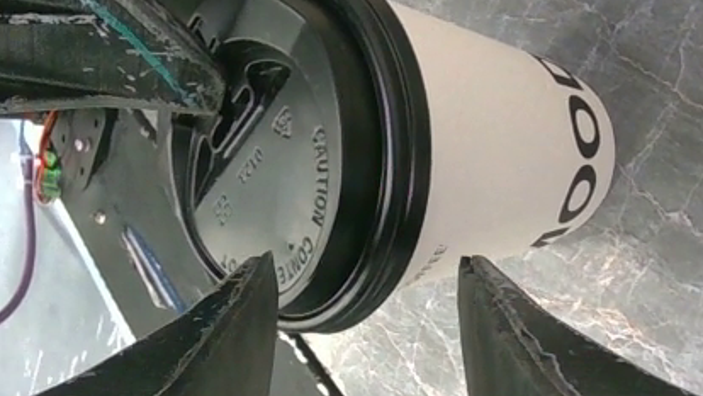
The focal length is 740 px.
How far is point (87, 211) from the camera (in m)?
0.520
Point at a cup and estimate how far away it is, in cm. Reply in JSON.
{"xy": [404, 148], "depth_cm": 15.0}
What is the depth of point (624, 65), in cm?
23.5
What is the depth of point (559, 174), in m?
0.205
